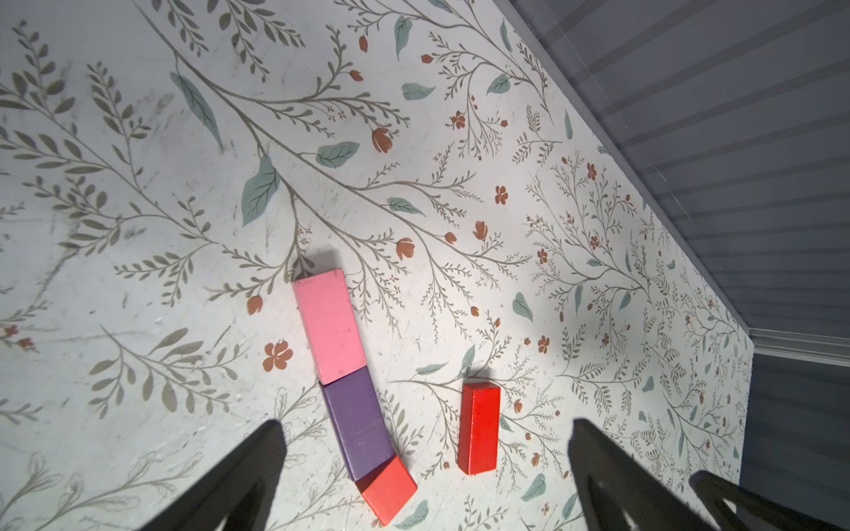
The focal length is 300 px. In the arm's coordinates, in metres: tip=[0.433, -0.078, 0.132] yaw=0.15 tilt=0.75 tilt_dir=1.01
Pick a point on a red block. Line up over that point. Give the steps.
Red block: at (479, 404)
Spot straight below the gripper: (340, 366)
Offset right in the image ≈ 0.108 m
Offset up in the image ≈ -0.041 m
Image right, in the arm's axes = (cos(yaw), sin(yaw)) = (cos(0.15), sin(0.15)) = (0.989, 0.149)
Image up, in the arm's axes = (-sin(yaw), cos(yaw)) = (-0.149, 0.989)
Move = offset right × image right + offset up × image up = 0.108 × (0.989, 0.149) + (-0.041) × (-0.149, 0.989) = (0.113, -0.024) m
New position = tip + move = (0.433, -0.078) + (0.113, -0.024) = (0.546, -0.102) m
Length of the move = √(0.113² + (-0.024)²) = 0.116 m
Lined up to begin with (within 0.02 m)? 0.116 ≥ 0.02, so no
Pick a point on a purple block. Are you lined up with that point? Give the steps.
Purple block: at (349, 393)
Spot straight below the gripper: (340, 366)
Offset right in the image ≈ 0.007 m
Offset up in the image ≈ -0.016 m
Image right, in the arm's axes = (cos(yaw), sin(yaw)) = (cos(0.15), sin(0.15)) = (0.989, 0.149)
Image up, in the arm's axes = (-sin(yaw), cos(yaw)) = (-0.149, 0.989)
Move = offset right × image right + offset up × image up = 0.007 × (0.989, 0.149) + (-0.016) × (-0.149, 0.989) = (0.009, -0.015) m
New position = tip + move = (0.433, -0.078) + (0.009, -0.015) = (0.442, -0.093) m
Length of the move = √(0.009² + (-0.015)²) = 0.017 m
Lined up (within 0.02 m)? 0.017 < 0.02, so yes
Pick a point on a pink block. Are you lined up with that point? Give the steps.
Pink block: at (323, 299)
Spot straight below the gripper: (340, 366)
Offset right in the image ≈ -0.010 m
Offset up in the image ≈ 0.038 m
Image right, in the arm's axes = (cos(yaw), sin(yaw)) = (cos(0.15), sin(0.15)) = (0.989, 0.149)
Image up, in the arm's axes = (-sin(yaw), cos(yaw)) = (-0.149, 0.989)
Move = offset right × image right + offset up × image up = -0.010 × (0.989, 0.149) + 0.038 × (-0.149, 0.989) = (-0.016, 0.036) m
New position = tip + move = (0.433, -0.078) + (-0.016, 0.036) = (0.417, -0.042) m
Length of the move = √((-0.016)² + 0.036²) = 0.039 m
Lined up (within 0.02 m)? 0.039 ≥ 0.02, so no
